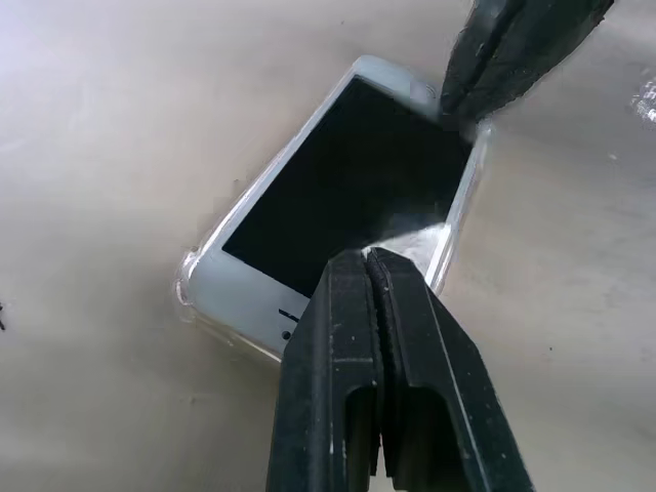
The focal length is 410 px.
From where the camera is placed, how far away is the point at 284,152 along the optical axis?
0.127m

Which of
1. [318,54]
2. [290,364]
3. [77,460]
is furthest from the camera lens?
[318,54]

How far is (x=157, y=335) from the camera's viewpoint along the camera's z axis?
9.9 cm

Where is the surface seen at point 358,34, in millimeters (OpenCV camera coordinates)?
(13, -90, 169)

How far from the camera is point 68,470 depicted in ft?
0.273

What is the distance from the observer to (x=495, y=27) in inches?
4.33

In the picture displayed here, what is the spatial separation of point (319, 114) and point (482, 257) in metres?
0.072

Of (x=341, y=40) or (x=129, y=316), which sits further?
(x=341, y=40)

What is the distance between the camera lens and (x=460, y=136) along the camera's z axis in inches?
5.51

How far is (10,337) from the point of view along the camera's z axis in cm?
9.5

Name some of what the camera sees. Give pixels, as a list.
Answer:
- thin clear plastic phone case (196, 291)

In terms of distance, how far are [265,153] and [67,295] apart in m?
0.068

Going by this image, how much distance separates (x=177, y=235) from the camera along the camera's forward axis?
0.366 feet

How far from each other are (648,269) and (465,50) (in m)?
0.093

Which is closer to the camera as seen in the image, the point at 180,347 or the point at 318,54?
the point at 180,347

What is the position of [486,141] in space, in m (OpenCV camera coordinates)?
(0.057, -0.038, 0.144)

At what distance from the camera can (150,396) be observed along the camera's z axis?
0.302 feet

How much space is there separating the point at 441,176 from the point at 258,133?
61 millimetres
